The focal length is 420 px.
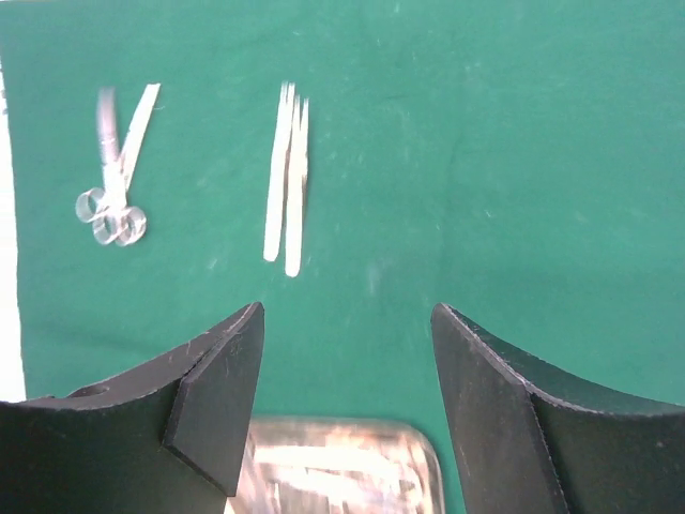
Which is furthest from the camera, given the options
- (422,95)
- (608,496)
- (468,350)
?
(422,95)

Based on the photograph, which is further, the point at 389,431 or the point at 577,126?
the point at 389,431

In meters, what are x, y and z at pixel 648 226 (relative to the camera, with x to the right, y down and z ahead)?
(0.183, -0.023, 0.256)

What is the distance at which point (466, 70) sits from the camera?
0.275 m

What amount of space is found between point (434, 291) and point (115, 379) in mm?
243

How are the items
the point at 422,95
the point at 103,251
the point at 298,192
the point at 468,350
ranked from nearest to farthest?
1. the point at 468,350
2. the point at 422,95
3. the point at 298,192
4. the point at 103,251

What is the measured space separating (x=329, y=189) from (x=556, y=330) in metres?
0.187

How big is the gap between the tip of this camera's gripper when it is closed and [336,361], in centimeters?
19.2

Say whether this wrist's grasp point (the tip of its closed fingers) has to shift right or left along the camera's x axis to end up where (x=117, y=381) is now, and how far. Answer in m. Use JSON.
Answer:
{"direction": "left", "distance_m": 0.044}

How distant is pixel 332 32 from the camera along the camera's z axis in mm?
298

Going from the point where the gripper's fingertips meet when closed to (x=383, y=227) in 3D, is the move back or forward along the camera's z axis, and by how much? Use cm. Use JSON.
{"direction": "forward", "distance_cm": 15.7}

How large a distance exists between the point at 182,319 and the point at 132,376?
30.7 centimetres

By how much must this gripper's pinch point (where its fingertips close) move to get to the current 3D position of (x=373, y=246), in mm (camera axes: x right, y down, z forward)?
(17, -30, 161)

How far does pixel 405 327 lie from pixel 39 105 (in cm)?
39.1

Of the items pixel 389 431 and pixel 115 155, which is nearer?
pixel 389 431

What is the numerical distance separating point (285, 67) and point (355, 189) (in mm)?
105

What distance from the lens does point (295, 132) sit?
31.6 centimetres

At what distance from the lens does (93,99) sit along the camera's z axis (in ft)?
1.208

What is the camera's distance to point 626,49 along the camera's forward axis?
0.247m

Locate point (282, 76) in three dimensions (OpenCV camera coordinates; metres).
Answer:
(-0.052, -0.140, 0.314)

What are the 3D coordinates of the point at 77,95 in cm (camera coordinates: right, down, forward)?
(-24.5, -15.1, 37.3)

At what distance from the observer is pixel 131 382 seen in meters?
0.079

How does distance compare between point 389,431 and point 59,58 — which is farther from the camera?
point 59,58

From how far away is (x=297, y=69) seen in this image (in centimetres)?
31.0

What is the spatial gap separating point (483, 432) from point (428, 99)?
0.801ft

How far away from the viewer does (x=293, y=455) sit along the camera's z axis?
1.167 feet

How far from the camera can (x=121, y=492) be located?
6.2 cm
